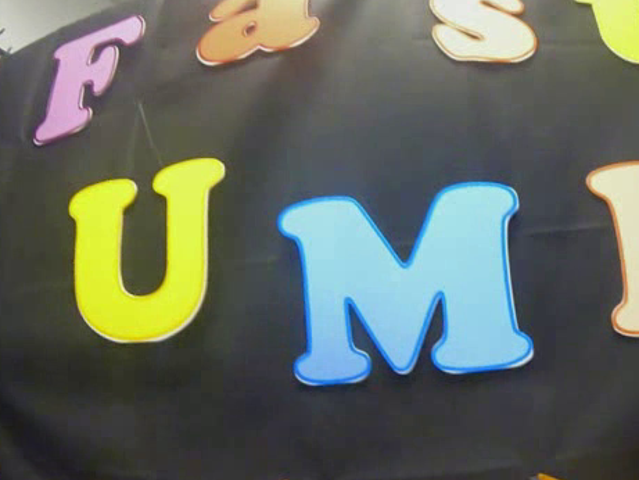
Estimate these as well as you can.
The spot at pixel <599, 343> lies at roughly fifty-one centimetres from the camera.
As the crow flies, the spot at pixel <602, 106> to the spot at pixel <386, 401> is sixty-one centimetres.
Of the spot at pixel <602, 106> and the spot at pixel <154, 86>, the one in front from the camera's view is the spot at pixel <602, 106>.
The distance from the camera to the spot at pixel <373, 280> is fifty-nine centimetres.
